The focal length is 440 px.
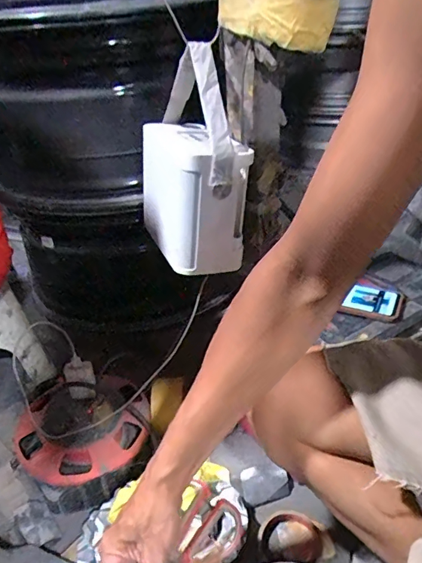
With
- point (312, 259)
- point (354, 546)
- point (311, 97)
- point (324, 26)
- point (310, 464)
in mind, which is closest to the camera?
point (312, 259)

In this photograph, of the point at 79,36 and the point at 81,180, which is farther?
the point at 81,180

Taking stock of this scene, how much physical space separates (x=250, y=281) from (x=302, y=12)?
29.5 centimetres

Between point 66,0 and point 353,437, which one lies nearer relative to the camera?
point 353,437

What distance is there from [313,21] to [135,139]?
37.3 cm

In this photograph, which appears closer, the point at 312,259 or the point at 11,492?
the point at 312,259

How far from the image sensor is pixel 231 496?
602 millimetres

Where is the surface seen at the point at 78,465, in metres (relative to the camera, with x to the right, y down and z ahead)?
(-0.194, 0.269, 0.633)

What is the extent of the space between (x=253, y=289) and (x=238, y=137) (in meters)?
0.273

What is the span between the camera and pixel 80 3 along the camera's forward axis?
62.0 cm

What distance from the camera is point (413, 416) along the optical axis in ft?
1.338

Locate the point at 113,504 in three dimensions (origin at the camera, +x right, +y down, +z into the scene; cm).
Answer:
(-12.9, 29.7, 57.3)

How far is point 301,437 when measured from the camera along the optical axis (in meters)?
0.453

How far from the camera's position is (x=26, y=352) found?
0.800m

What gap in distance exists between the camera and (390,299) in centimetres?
69.0

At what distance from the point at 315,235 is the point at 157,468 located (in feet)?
0.862

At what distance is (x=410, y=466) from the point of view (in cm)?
39.4

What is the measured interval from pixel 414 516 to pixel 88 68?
0.713m

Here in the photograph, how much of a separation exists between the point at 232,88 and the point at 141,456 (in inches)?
20.39

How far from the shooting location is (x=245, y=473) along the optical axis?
0.654 meters

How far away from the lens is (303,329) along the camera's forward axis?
0.394m

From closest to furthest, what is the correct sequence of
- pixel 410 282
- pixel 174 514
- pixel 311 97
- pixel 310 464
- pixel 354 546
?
pixel 174 514, pixel 310 464, pixel 354 546, pixel 410 282, pixel 311 97

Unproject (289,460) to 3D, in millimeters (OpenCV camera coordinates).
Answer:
(84, 194, 469)
